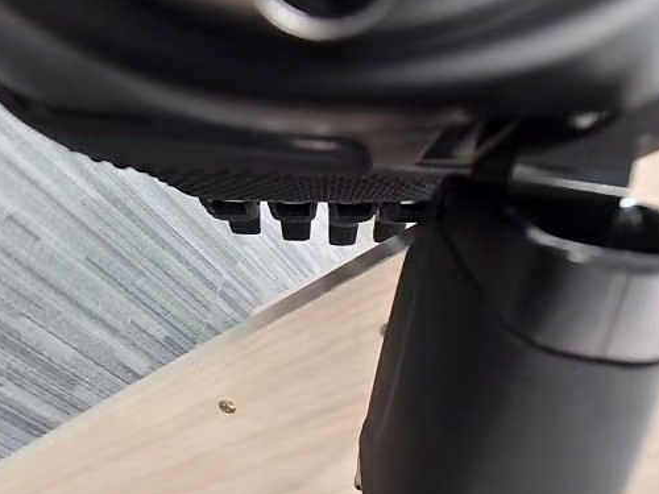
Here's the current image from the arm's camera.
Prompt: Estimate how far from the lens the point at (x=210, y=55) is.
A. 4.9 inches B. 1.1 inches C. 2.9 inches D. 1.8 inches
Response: D

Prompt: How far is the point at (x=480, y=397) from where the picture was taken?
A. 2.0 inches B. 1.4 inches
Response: A

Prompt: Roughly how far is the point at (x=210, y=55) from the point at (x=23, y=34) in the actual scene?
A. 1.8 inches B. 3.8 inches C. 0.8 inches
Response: C

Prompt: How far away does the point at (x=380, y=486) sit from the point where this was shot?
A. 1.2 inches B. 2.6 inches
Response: B

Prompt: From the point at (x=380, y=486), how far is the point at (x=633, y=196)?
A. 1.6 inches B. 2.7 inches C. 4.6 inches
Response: C

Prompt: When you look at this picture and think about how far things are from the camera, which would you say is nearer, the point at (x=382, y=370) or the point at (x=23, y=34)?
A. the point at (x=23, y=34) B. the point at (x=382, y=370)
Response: A

